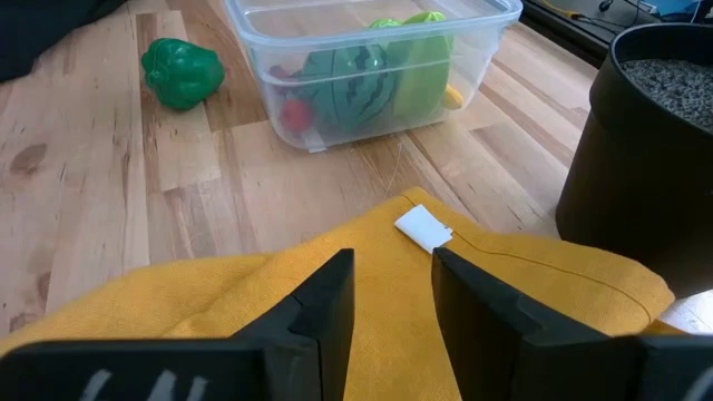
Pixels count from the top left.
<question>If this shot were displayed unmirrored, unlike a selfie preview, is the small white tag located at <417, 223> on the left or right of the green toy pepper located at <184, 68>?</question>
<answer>Right</answer>
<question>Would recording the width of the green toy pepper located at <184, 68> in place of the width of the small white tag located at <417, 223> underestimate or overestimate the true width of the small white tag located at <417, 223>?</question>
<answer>Overestimate</answer>
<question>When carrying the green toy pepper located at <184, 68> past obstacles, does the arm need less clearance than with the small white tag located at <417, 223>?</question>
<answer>No</answer>
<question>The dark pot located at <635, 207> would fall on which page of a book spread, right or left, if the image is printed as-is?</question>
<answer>Right</answer>
